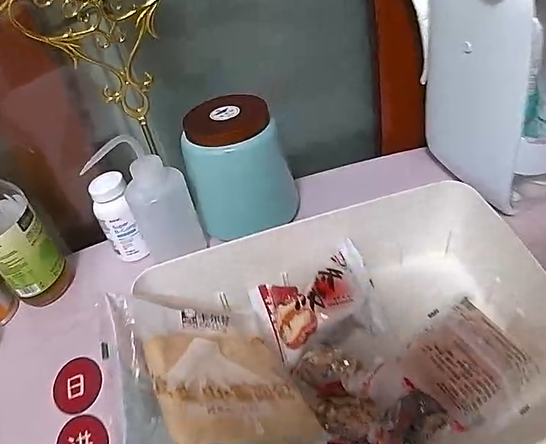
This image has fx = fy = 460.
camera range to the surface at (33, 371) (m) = 0.413
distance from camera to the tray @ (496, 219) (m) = 0.365
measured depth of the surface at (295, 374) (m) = 0.332
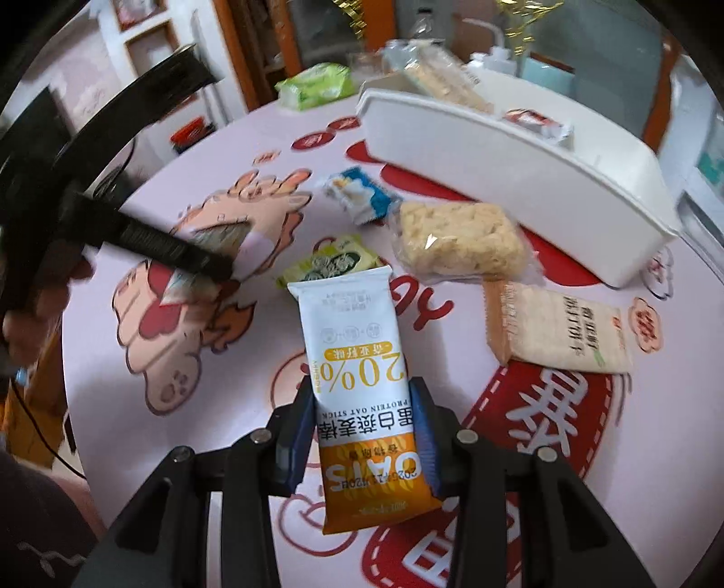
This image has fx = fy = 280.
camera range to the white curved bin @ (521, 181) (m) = 0.170
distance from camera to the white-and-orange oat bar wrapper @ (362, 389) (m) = 0.109
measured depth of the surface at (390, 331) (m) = 0.119
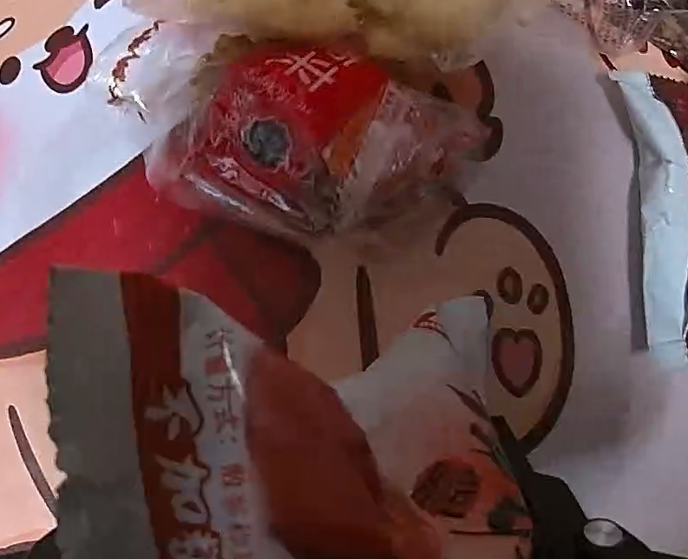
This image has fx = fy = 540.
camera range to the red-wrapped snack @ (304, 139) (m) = 0.098
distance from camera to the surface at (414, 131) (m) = 0.112
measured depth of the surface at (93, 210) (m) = 0.130
